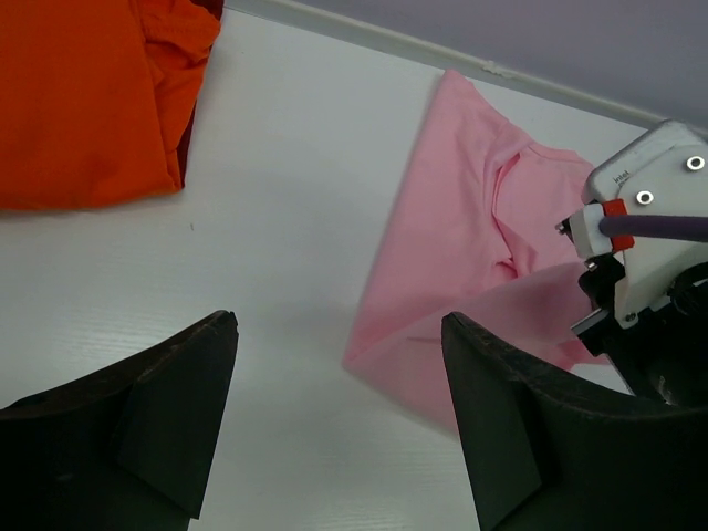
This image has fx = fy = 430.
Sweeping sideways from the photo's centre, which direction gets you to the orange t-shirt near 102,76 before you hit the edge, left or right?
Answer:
Left.
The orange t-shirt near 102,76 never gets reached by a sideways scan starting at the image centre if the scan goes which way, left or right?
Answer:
Right.
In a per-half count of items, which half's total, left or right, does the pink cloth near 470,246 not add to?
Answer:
Left.
